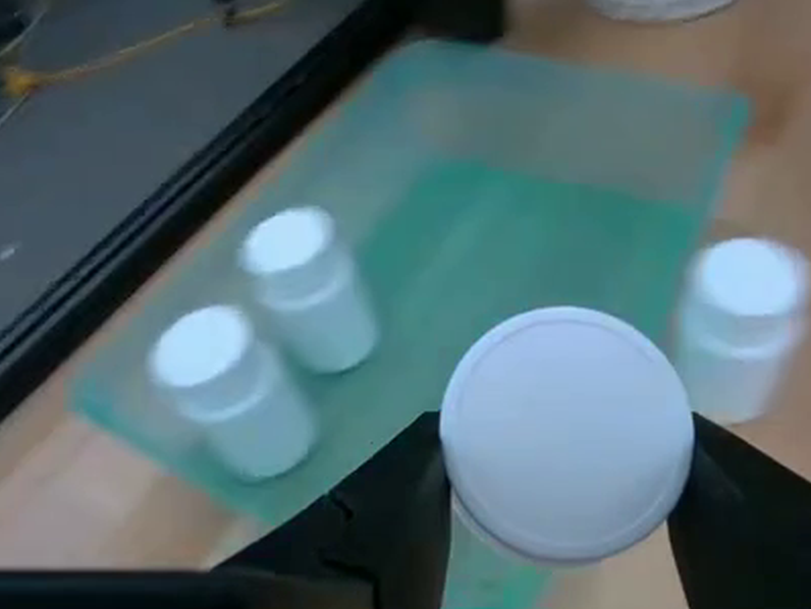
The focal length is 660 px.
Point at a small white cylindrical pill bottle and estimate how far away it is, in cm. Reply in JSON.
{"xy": [567, 440], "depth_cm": 9.2}
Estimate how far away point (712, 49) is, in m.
0.440
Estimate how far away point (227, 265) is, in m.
0.296
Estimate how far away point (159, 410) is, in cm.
29.6
